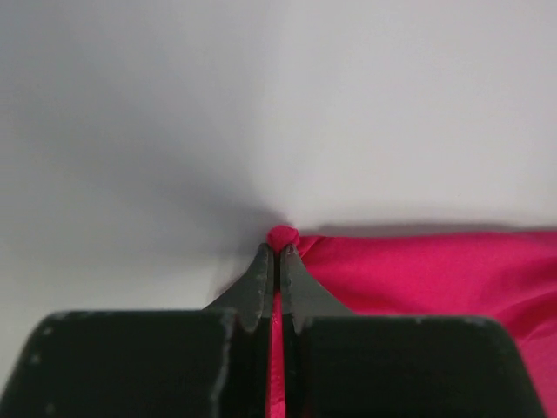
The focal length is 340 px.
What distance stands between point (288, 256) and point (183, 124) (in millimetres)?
60

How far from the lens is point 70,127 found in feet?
0.353

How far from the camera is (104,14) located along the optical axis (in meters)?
0.100

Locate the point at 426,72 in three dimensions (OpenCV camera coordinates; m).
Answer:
(0.063, -0.058, 0.146)

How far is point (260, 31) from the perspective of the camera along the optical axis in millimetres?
116

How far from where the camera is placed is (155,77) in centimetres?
11.1

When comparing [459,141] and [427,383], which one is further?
[459,141]

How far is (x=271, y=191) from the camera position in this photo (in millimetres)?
142

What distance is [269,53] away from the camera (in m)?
0.120

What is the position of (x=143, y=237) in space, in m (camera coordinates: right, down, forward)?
(-0.052, 0.011, 0.131)

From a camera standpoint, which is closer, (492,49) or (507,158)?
(492,49)

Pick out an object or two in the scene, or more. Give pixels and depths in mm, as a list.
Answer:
- cloth (419, 270): 178 mm

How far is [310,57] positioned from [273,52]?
0.014 m

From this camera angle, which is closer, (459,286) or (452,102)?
(452,102)

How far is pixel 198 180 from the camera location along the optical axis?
0.129 m

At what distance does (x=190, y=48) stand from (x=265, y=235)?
7.8cm

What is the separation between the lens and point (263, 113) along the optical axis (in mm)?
128

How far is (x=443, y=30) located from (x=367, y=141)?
0.054m
